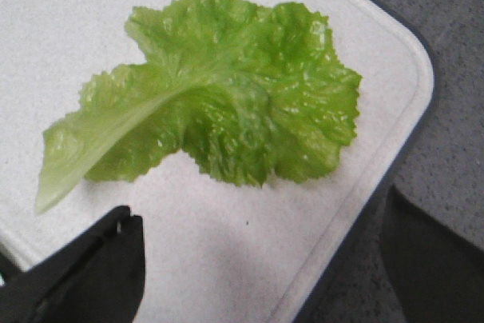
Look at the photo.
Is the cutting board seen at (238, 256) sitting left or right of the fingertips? Left.
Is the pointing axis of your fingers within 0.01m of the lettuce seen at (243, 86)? No.
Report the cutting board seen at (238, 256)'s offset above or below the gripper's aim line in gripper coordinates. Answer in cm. 6.0cm down.
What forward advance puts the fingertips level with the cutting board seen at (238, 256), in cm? 6.3cm.
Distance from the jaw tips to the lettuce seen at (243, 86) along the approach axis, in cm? 9.3cm.
